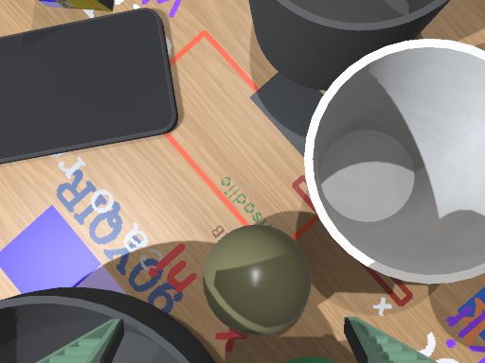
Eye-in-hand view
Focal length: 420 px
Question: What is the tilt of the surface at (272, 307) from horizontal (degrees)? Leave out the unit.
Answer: 25

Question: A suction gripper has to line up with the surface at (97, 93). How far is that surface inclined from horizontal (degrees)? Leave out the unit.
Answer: 0

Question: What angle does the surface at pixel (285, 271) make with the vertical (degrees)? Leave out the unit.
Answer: 54

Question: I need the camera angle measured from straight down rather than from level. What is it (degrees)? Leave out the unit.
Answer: 5

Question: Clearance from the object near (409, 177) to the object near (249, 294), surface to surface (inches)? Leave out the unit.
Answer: 0.8

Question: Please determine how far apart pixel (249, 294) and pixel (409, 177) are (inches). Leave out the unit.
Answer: 4.6

